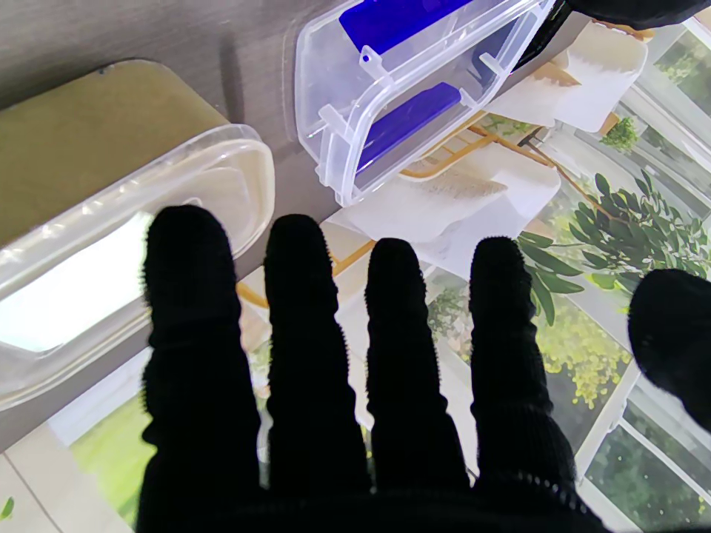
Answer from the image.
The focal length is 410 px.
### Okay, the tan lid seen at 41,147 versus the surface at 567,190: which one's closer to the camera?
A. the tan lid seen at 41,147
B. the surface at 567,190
A

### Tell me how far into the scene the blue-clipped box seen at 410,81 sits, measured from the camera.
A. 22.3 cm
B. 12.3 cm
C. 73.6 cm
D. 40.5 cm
A

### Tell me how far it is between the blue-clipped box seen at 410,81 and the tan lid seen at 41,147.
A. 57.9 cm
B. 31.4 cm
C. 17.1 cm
C

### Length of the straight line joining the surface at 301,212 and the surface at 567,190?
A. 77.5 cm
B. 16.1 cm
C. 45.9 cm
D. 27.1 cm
C

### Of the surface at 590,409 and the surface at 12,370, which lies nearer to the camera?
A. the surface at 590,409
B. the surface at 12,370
B

